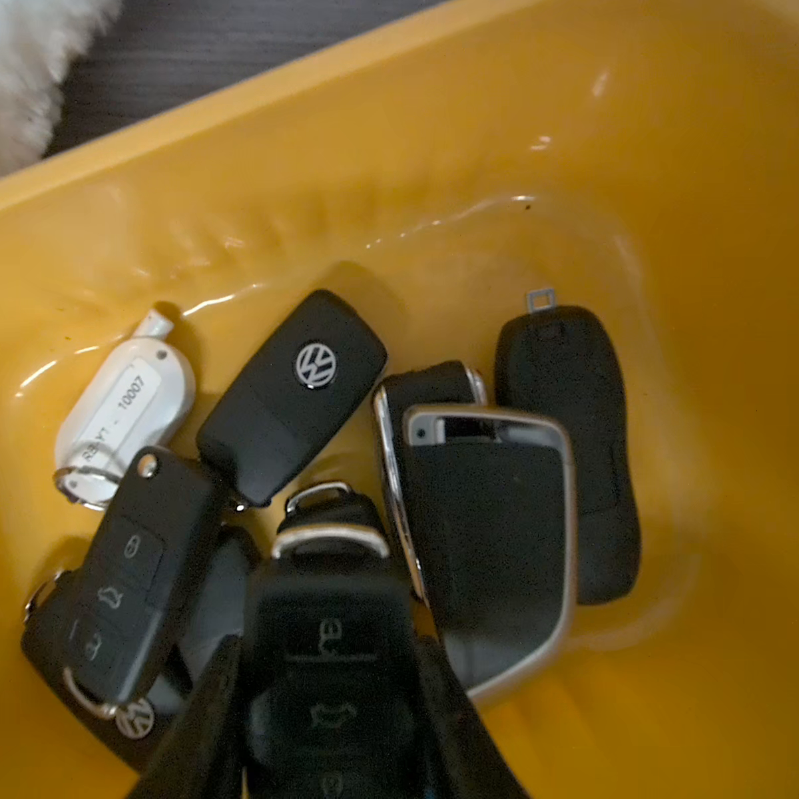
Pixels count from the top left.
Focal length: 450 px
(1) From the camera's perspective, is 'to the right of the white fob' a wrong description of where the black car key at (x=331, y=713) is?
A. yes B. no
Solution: B
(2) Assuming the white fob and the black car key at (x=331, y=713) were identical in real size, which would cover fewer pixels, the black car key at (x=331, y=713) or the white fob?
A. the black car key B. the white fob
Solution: B
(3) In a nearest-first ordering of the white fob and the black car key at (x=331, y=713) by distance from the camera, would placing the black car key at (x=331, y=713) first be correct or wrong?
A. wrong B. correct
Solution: B
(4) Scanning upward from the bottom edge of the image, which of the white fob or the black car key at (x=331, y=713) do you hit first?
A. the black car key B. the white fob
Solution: A
